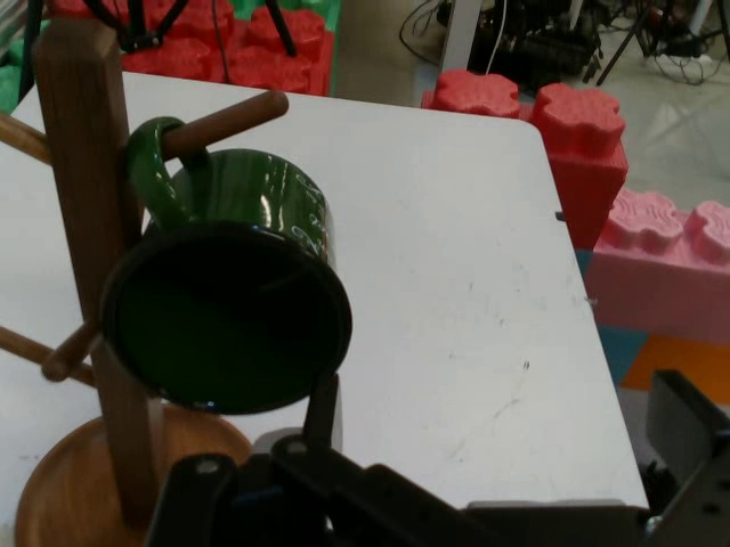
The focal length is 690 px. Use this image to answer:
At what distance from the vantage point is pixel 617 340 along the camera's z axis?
1.22 metres

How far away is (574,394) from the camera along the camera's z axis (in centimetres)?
54.6

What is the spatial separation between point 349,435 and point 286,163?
0.857 feet

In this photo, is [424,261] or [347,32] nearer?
[424,261]

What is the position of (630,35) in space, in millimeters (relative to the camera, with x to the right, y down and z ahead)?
(826, -743, 2174)

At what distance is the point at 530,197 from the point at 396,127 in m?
0.19

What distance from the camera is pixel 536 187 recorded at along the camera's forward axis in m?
0.76

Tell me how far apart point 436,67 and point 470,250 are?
1648 mm

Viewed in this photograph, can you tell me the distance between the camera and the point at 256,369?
28.8 cm

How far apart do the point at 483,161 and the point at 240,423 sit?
0.45m

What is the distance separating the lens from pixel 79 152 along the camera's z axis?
0.777ft

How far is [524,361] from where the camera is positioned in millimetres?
567

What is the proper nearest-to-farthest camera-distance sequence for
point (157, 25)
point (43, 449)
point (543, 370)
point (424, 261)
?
point (43, 449), point (543, 370), point (424, 261), point (157, 25)

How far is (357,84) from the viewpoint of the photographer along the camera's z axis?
204.6cm

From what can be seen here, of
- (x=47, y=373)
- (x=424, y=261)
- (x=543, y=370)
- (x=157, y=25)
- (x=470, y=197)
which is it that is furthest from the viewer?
(x=157, y=25)

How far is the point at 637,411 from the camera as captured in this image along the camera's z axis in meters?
1.25

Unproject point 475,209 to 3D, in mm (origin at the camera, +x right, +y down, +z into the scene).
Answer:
(115, -67, 721)

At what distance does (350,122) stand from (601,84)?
1.71 m

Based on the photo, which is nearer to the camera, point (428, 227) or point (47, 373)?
point (47, 373)

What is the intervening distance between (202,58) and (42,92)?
846 mm

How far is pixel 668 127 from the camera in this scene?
212.7 cm

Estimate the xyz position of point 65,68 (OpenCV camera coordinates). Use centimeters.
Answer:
(-9.4, -6.4, 21.8)

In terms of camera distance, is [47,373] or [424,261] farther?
[424,261]
